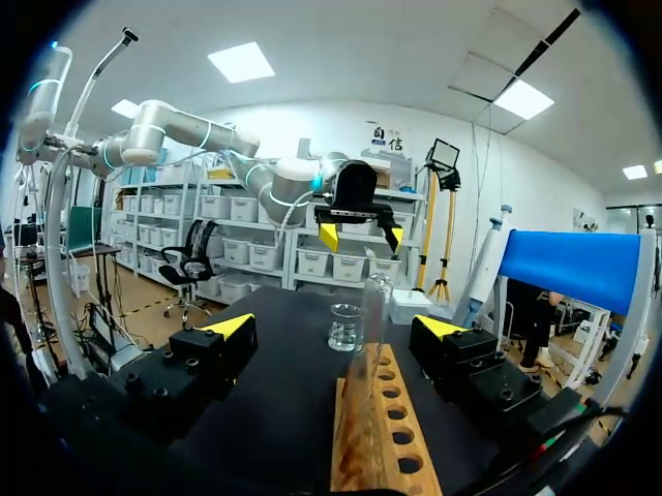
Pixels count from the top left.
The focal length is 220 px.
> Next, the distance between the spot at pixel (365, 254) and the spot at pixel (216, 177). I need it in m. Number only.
1.77
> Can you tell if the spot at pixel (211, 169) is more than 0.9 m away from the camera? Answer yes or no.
yes
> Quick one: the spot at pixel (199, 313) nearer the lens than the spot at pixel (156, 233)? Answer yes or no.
yes
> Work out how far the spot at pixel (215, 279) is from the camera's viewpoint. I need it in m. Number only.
2.05
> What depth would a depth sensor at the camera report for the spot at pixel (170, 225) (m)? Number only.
2.45
